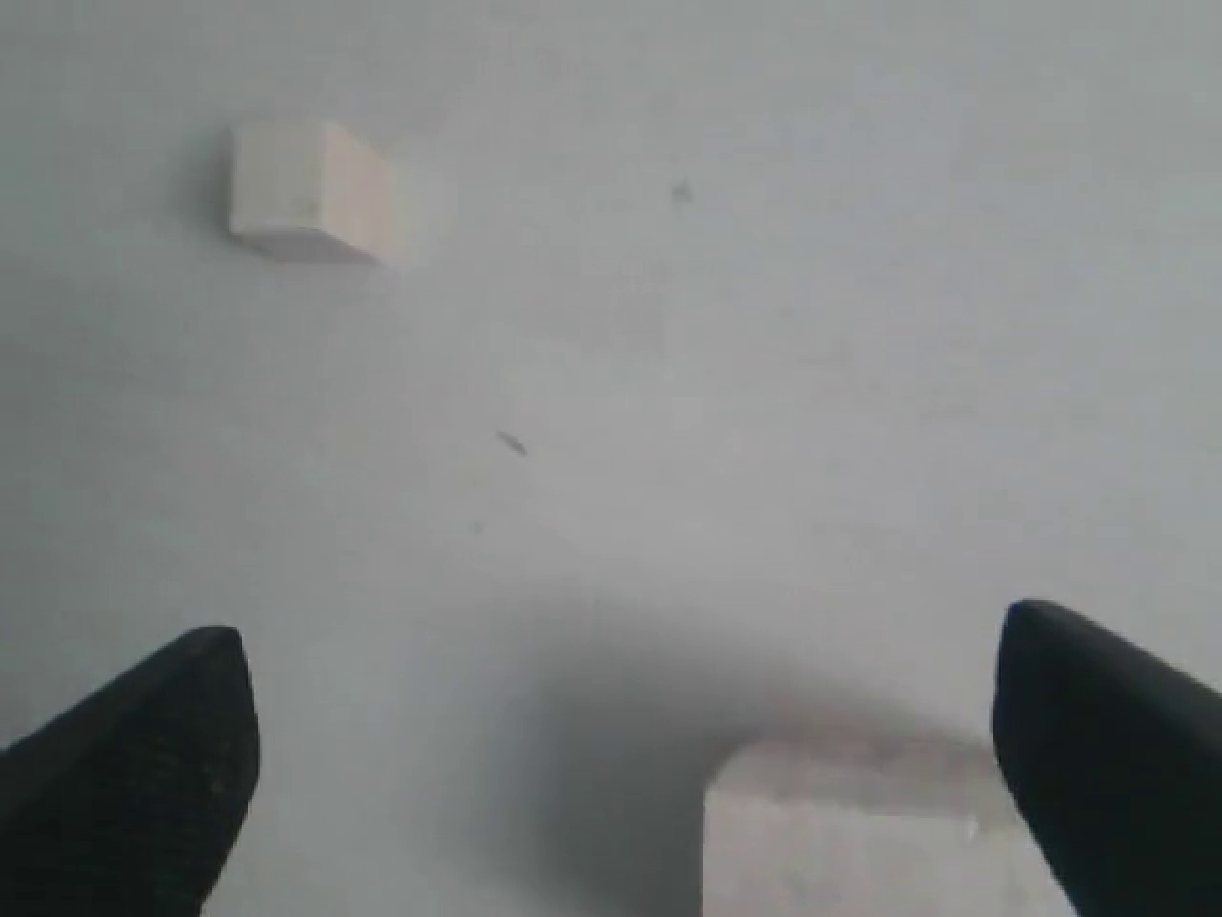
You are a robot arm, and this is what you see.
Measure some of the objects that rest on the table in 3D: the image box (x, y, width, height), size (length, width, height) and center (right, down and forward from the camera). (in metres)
1. wooden block: [231, 120, 164, 142], [0.045, 0.045, 0.040], [-0.114, -0.101, 0.365] m

